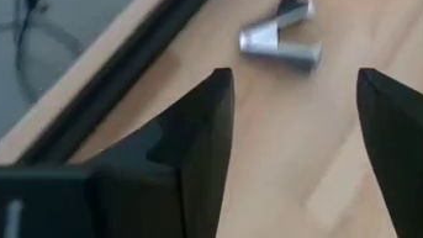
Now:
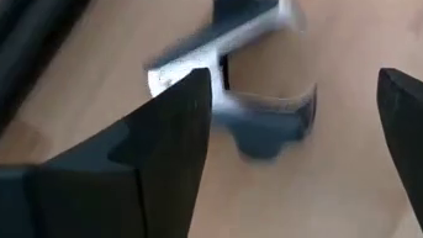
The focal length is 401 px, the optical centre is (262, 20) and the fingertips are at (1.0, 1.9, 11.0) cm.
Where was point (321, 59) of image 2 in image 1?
[325, 37]
